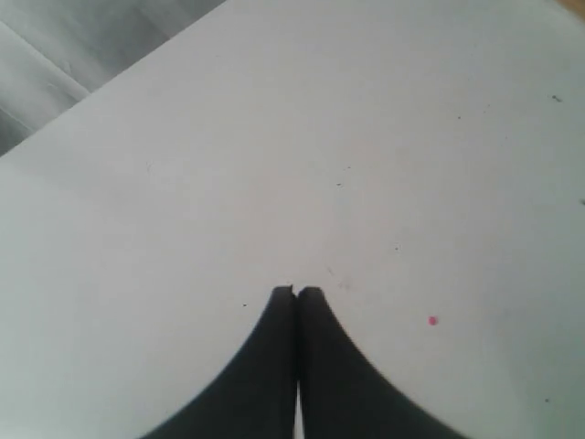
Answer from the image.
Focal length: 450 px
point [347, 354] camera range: 0.083m
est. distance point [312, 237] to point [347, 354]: 0.217m
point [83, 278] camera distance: 0.416m
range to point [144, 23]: 0.772m
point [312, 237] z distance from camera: 0.300m
